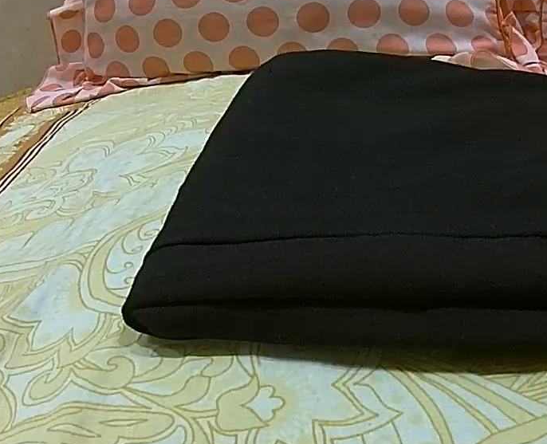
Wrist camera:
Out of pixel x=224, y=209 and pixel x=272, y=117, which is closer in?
Out of pixel x=224, y=209 and pixel x=272, y=117, closest to the camera is pixel x=224, y=209.

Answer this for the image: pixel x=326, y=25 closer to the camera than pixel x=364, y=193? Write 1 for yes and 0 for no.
0

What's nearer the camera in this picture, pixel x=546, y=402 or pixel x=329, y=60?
In this photo, of pixel x=546, y=402 and pixel x=329, y=60, the one closer to the camera is pixel x=546, y=402.

